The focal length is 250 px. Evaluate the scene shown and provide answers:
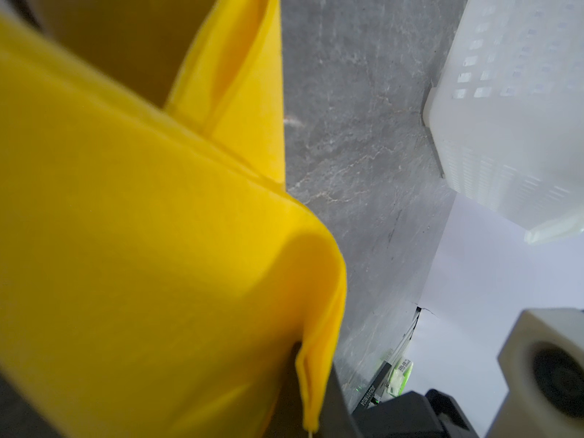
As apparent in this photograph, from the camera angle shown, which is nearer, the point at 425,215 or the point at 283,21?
the point at 283,21

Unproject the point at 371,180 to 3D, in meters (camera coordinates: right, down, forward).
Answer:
(0.049, -0.022, 0.148)

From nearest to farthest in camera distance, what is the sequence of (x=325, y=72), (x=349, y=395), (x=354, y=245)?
(x=325, y=72) < (x=354, y=245) < (x=349, y=395)

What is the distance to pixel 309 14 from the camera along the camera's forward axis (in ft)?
0.253

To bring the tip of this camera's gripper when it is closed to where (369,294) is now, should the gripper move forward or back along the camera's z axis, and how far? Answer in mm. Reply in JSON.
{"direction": "forward", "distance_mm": 125}

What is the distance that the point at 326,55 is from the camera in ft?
0.290

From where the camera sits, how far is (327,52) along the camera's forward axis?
0.088 m

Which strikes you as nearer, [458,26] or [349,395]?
[458,26]

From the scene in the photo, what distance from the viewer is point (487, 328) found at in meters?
0.517

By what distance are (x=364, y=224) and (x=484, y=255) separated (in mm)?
478

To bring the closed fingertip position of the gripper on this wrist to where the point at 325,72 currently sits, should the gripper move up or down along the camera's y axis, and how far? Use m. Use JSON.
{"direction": "up", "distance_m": 0.100}

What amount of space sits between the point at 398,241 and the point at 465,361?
538mm

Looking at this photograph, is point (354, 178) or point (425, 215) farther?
point (425, 215)

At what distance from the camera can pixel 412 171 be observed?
20.6 centimetres

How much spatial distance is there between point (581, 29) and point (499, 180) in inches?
3.64

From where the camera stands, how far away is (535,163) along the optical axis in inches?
5.36

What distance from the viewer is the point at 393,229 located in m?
0.216

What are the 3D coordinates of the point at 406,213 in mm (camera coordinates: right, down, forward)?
(111, -5, 231)

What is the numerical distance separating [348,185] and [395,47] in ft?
0.229

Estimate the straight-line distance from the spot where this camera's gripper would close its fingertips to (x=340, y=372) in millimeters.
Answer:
159

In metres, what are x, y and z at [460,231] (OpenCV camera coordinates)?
(0.349, 0.023, 0.490)

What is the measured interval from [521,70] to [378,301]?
0.201 meters

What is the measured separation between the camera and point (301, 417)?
0.061 meters

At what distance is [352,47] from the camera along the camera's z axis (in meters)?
0.097

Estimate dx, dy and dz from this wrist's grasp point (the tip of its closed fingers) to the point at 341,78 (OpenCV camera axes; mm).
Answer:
(16, -103, 3)

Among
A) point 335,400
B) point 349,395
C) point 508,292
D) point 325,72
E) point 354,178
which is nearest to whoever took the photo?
point 335,400

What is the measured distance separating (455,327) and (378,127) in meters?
0.610
